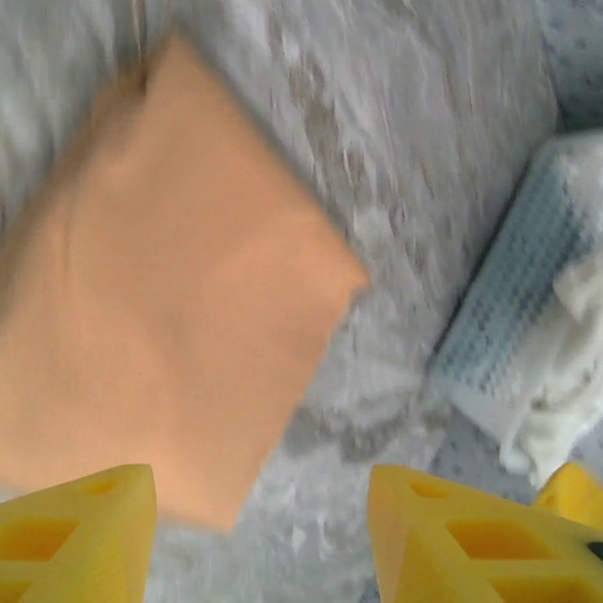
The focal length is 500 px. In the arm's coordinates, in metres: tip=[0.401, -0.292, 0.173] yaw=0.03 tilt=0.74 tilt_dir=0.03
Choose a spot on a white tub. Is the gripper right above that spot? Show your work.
White tub: pixel (528, 295)
Spot straight below the gripper: (20, 286)
Offset right in the picture: about 0.413 m
Offset up in the picture: about -0.117 m
Picture right, in the arm's axes = (cos(yaw), sin(yaw)) = (cos(0.03), sin(0.03)) = (1.000, 0.030)
Picture up, in the arm's axes = (-sin(yaw), cos(yaw)) = (-0.030, 1.000)
Move = offset right * picture right + offset up * picture up = 0.413 * (1.000, 0.030) + (-0.117) * (-0.030, 1.000) = (0.417, -0.105) m
Goal = tip + move = (0.401, -0.292) + (0.417, -0.105) = (0.818, -0.397) m
Distance to move = sqrt(0.417^2 + (-0.105)^2) = 0.430 m
Lined up (within 0.02 m)? 0.430 >= 0.02, so no
